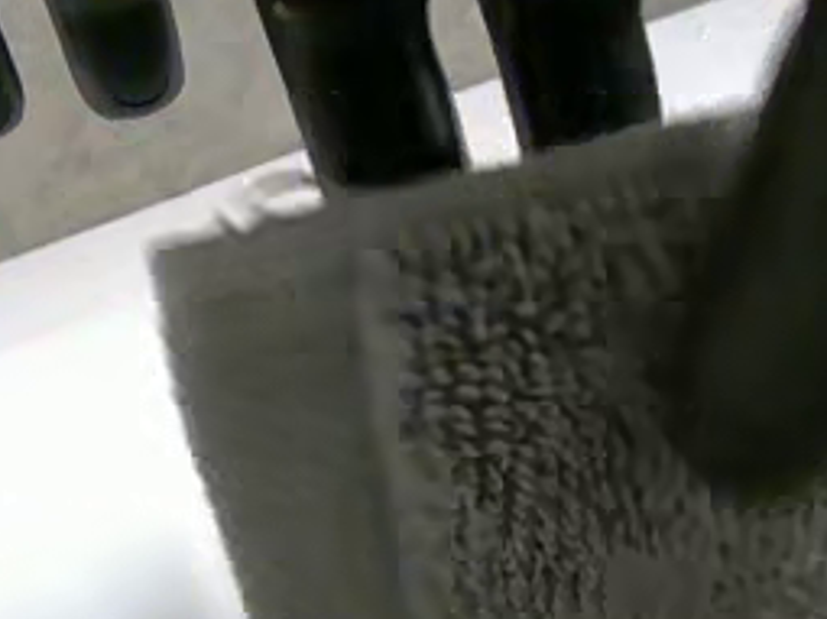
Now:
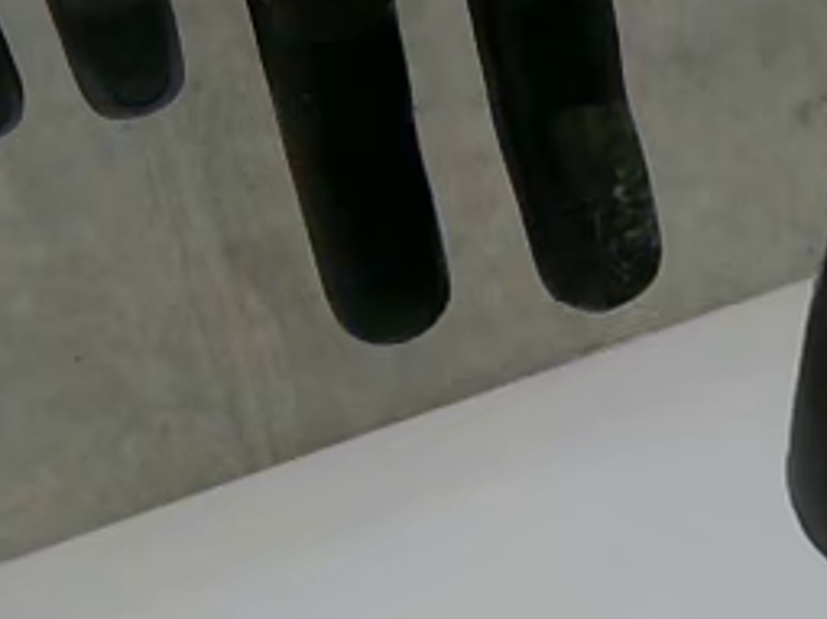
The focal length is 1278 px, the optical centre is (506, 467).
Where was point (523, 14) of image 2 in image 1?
moved
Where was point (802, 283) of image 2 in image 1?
out of view
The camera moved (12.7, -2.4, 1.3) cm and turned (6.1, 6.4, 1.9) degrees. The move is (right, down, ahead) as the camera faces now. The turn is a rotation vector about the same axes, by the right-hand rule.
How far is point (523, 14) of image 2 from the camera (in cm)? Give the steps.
Match in image 1: it moved, so can't triangulate
Estimated depth ≈ 14.2 cm
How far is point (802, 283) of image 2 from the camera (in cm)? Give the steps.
Match in image 1: out of view, so can't triangulate
Estimated depth ≈ 84.5 cm
